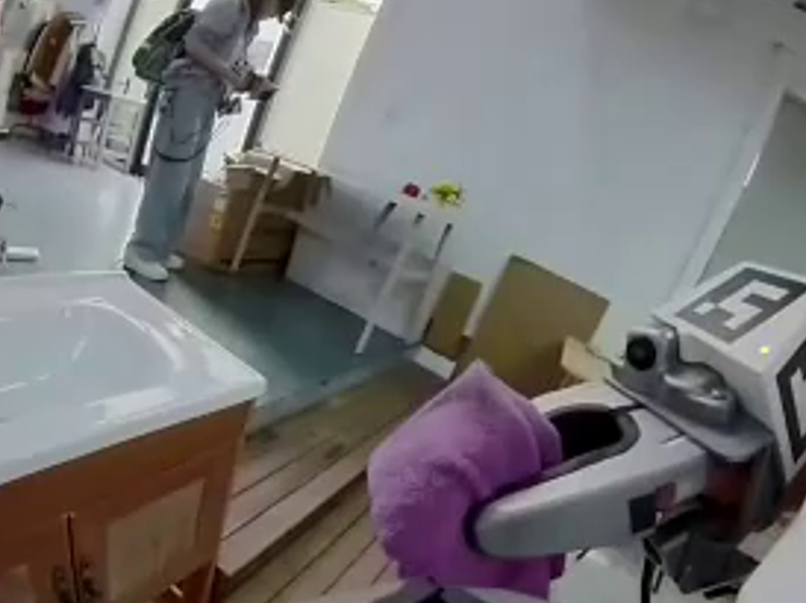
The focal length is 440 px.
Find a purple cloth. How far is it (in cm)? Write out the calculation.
Pixel: (475, 442)
Endpoints: (369, 482), (533, 478)
Apparent span = sqrt((533 - 369)^2 + (482 - 478)^2) = 164 px
Actual span: about 7.1 cm
Depth = focal length * actual span / apparent span = 440 * 7.1 / 164 = 19.0 cm
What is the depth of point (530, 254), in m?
2.495
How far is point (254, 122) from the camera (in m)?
3.374
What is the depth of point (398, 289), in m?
2.583
